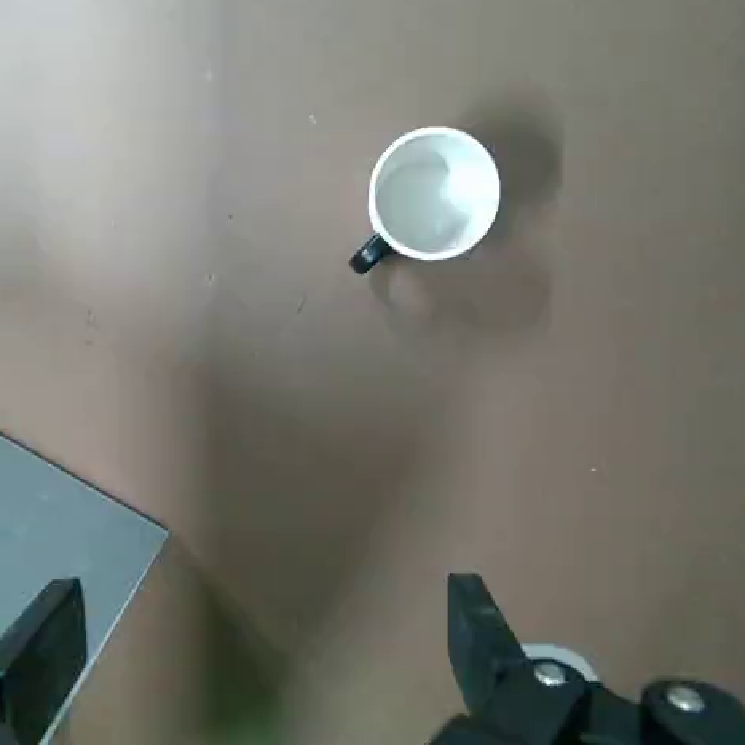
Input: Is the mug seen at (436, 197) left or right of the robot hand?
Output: right
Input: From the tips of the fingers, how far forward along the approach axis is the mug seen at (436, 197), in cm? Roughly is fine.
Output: approx. 39 cm
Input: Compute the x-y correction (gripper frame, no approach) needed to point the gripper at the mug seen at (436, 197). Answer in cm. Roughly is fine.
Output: 12 cm to the right, 15 cm up
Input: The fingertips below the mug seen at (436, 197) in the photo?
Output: yes
